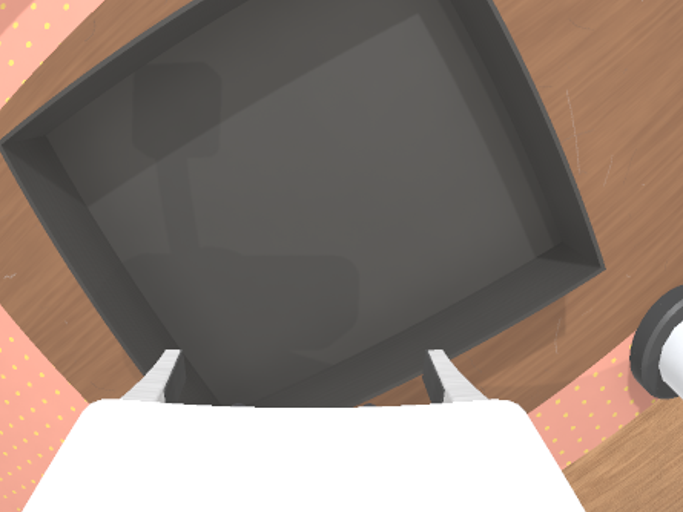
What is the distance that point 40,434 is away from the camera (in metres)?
0.34

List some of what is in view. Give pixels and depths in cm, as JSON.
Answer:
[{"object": "bin", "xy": [313, 172], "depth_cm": 28.2}]

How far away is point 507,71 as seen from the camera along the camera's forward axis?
24.1 centimetres

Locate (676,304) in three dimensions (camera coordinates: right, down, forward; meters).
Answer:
(0.237, 0.039, 0.309)

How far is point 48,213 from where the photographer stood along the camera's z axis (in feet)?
0.78

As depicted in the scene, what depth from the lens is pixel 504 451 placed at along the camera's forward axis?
4.20 inches

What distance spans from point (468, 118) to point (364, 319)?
13.4 centimetres

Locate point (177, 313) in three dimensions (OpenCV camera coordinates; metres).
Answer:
(-0.101, 0.037, 0.305)

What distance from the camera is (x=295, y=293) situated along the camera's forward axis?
30.4cm

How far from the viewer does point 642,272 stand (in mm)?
318

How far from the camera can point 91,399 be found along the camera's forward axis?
32.7cm

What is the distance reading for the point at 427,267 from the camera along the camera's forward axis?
303 mm
